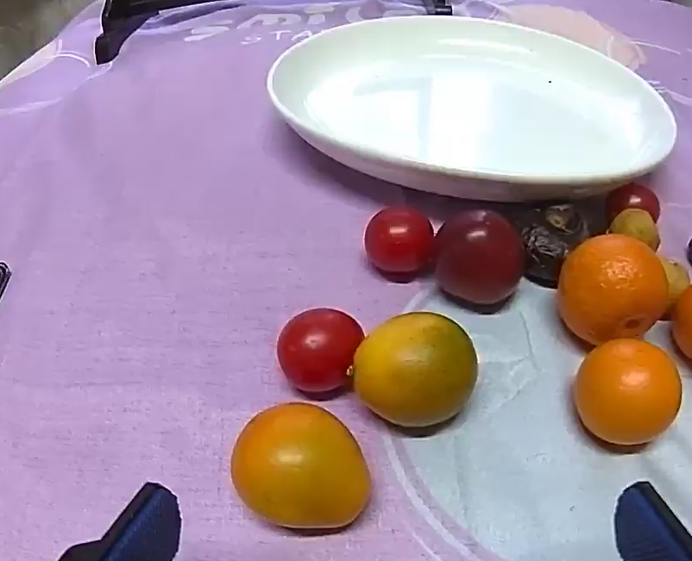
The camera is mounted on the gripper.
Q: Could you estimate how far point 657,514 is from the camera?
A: 82 millimeters
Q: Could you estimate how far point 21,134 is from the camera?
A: 355 millimeters
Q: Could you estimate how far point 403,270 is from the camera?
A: 223 millimeters
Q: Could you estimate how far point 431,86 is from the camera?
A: 357 millimeters
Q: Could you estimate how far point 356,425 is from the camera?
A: 178 millimeters
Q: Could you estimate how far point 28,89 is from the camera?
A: 418 millimeters
